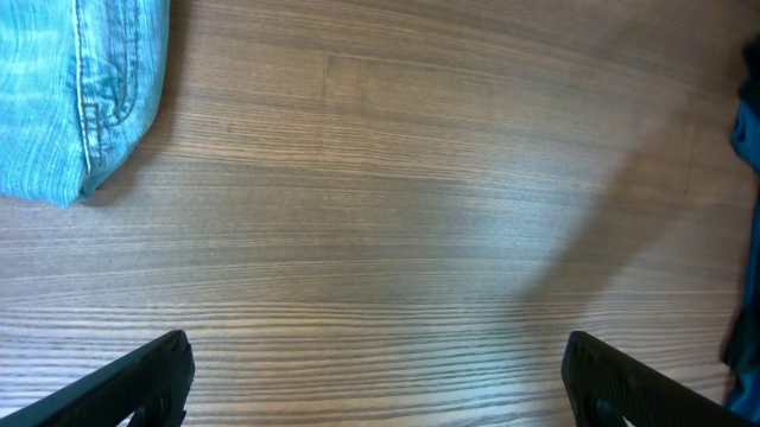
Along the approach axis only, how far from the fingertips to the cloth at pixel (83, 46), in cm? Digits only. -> 19.3
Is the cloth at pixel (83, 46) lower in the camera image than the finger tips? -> no
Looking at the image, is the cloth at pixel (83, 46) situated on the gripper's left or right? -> left
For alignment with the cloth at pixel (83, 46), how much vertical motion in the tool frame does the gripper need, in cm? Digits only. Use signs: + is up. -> +6.2
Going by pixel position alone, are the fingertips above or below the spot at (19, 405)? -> above
